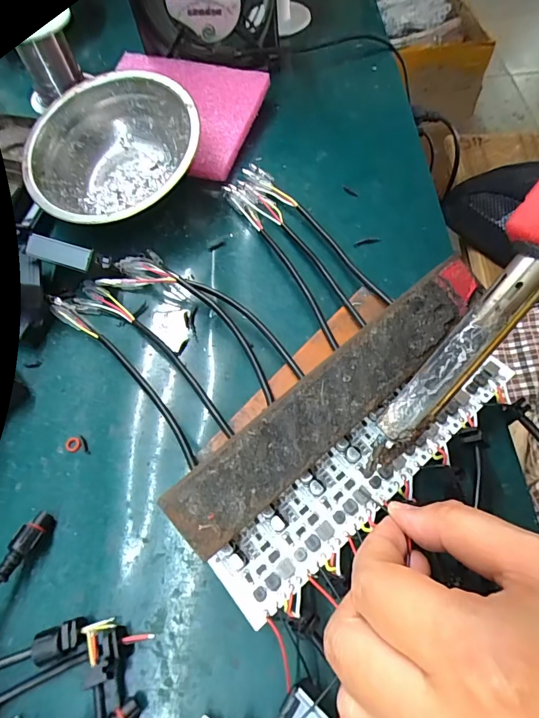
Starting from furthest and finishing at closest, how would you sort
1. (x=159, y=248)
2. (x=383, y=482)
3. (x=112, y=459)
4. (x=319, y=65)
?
(x=319, y=65)
(x=159, y=248)
(x=112, y=459)
(x=383, y=482)

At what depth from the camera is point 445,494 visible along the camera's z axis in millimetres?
192

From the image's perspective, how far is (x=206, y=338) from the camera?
0.26 meters

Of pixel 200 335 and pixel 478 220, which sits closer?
pixel 200 335

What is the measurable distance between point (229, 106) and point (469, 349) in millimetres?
292

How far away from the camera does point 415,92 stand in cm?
94.7

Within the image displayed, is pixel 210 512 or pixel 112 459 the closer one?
pixel 210 512

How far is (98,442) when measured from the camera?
23.6 centimetres

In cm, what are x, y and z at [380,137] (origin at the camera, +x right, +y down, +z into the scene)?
(9.0, -18.0, 33.6)

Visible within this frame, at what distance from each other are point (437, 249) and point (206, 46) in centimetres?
27.7

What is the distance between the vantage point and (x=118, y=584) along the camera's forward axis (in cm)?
20.2

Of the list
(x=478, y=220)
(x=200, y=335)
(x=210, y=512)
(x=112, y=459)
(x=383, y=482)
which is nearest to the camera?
(x=210, y=512)

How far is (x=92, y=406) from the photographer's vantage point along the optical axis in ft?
0.81

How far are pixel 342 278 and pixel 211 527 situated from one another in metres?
0.18

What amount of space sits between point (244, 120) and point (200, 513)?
30.1 centimetres

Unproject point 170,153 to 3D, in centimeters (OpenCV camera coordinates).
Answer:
(-7.7, -16.0, 32.2)

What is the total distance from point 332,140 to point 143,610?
0.35 m

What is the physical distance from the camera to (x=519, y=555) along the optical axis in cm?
13.6

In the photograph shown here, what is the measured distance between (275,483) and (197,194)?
0.24m

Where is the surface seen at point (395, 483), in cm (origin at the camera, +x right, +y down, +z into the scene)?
(6.0, 5.9, 19.6)

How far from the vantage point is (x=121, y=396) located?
0.25 m

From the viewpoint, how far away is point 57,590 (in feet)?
0.67

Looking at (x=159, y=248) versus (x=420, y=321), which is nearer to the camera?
(x=420, y=321)
